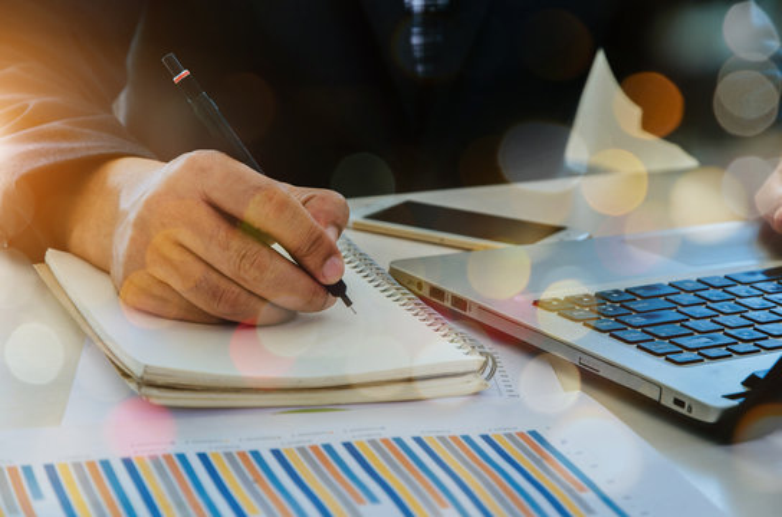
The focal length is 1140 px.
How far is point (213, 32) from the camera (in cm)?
73.7
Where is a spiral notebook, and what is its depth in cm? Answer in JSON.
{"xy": [283, 349], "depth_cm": 40.1}
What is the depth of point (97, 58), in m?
0.651
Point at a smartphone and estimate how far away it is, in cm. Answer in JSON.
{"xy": [454, 226], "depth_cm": 60.2}
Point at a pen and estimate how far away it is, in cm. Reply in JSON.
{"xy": [226, 132], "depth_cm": 46.8}
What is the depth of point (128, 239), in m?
0.423
